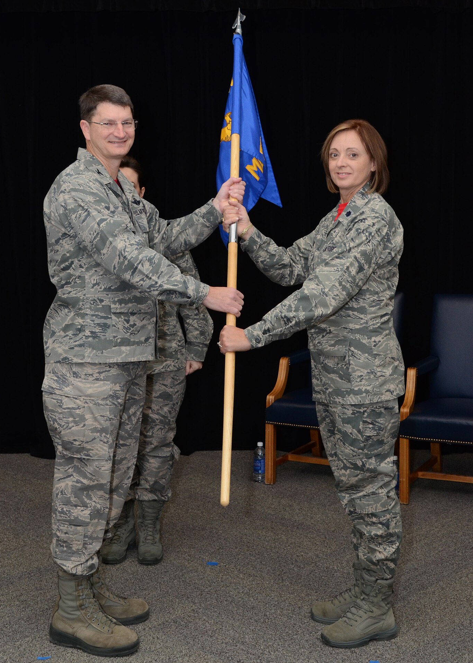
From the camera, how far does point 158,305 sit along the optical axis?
3.08 meters

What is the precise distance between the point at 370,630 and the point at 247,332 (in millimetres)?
1076

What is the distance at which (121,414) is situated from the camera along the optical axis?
2.43 m

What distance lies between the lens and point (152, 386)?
312 cm

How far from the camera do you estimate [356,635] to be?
2.35 m

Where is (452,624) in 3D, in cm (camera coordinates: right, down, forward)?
(76, 103, 250)

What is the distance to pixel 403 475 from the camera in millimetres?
3741

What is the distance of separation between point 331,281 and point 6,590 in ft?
5.73

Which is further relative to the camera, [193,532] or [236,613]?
[193,532]

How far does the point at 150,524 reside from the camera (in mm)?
3084

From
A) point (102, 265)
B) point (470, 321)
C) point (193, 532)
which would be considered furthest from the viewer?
point (470, 321)

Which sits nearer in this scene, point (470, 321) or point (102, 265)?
point (102, 265)

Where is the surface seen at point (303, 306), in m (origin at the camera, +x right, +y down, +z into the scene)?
(0.21, -0.08, 2.18)

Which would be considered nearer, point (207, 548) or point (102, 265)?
point (102, 265)

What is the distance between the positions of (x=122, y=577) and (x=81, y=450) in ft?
2.72

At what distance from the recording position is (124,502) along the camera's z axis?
2591 mm

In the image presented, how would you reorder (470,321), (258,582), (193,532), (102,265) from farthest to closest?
1. (470,321)
2. (193,532)
3. (258,582)
4. (102,265)

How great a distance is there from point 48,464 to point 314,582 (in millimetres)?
2278

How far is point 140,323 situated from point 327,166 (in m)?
0.84

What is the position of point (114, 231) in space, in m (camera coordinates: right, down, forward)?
(-0.37, -0.31, 2.18)

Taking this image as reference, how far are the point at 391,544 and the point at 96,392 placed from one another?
108cm

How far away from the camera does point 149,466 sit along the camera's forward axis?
10.1ft

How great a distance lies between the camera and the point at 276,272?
271 centimetres
